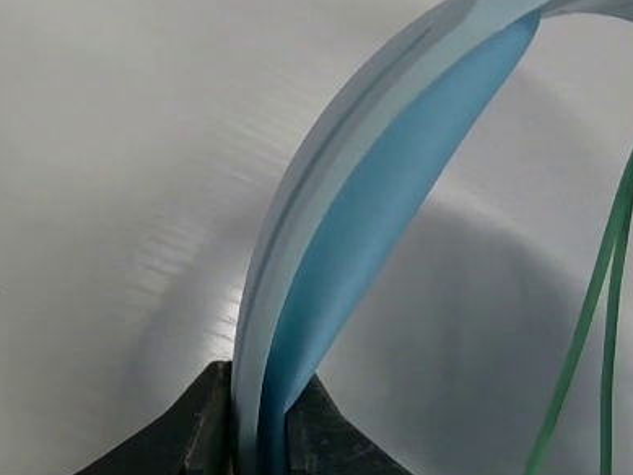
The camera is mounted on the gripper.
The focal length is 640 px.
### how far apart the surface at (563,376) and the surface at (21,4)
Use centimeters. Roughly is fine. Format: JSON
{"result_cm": 21}

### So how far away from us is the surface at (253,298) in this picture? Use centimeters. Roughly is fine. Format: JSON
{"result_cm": 12}

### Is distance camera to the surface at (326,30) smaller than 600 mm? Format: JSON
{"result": true}

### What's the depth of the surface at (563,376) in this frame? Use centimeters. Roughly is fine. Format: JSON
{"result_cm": 22}

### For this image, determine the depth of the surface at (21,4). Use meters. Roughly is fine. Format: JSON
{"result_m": 0.19}

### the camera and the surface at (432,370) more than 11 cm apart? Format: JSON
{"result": true}

